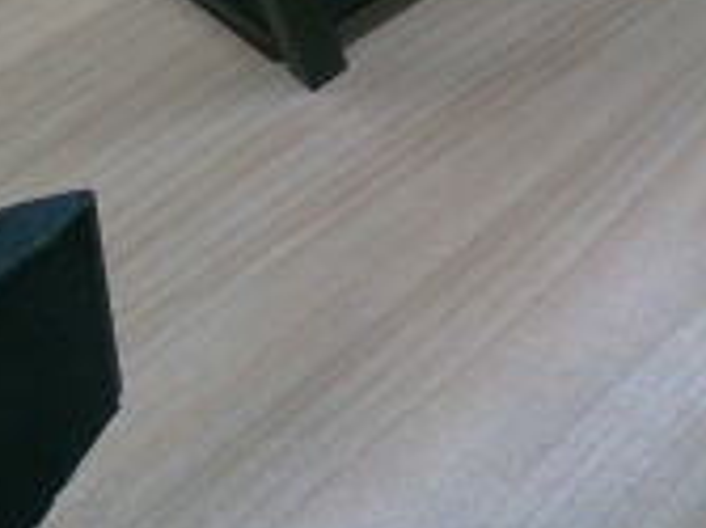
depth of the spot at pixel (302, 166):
21.8cm
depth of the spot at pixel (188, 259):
20.9cm
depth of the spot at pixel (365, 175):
21.2cm
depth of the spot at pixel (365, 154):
21.6cm
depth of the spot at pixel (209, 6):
25.9cm
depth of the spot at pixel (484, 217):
19.5cm
